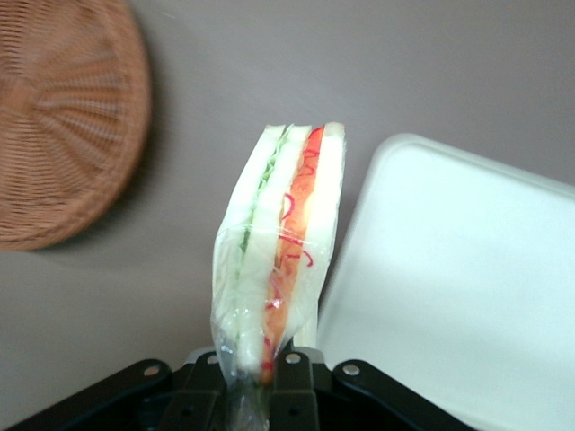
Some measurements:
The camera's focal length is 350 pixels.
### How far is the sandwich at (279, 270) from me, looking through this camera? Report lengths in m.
0.131 metres

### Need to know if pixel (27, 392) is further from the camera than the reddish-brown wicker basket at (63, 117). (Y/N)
Y

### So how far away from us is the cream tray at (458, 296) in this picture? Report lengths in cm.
36.2 centimetres

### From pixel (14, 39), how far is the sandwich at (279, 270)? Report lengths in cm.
39.2 centimetres

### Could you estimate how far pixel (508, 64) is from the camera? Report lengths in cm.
33.4 centimetres

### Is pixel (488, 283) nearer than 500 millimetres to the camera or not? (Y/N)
Y

